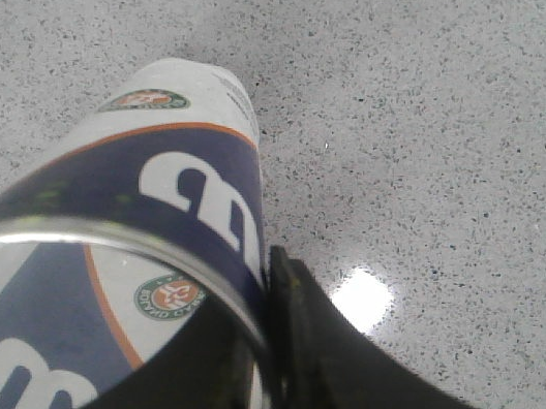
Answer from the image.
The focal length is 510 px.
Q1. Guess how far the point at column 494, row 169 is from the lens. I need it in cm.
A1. ~29.5 cm

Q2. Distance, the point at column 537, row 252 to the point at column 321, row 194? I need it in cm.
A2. ~12.4 cm

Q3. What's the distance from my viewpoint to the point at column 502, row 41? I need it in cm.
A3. ~30.3 cm

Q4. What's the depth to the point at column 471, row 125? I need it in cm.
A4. ~29.7 cm

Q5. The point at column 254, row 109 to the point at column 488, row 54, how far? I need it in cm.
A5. ~14.3 cm

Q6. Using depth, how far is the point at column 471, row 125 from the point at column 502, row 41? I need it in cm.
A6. ~5.6 cm

